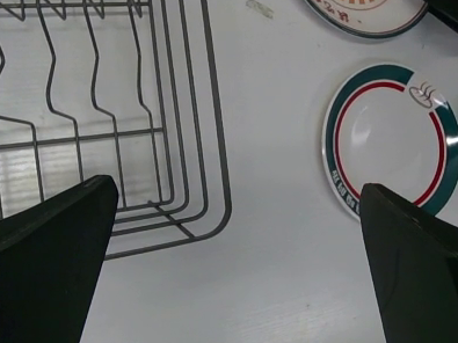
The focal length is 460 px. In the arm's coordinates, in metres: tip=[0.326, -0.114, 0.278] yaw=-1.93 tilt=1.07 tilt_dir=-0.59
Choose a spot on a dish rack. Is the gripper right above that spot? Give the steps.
Dish rack: pixel (49, 58)
Going straight down, the gripper lands at: (132, 195)
Gap right in the image ≈ -0.073 m
Gap up in the image ≈ 0.112 m
Image right, in the arm's axes = (cos(yaw), sin(yaw)) = (cos(-1.93), sin(-1.93)) = (-0.352, -0.936)
Image up, in the arm's axes = (-sin(yaw), cos(yaw)) = (0.936, -0.352)
Move = gap right × image right + gap up × image up = -0.073 × (-0.352, -0.936) + 0.112 × (0.936, -0.352) = (0.131, 0.029) m
Target = tip + move = (0.326, -0.114) + (0.131, 0.029) = (0.457, -0.085) m
Distance to move = √(0.131² + 0.029²) = 0.134 m
Lined up (within 0.02 m)? 0.134 ≥ 0.02, so no
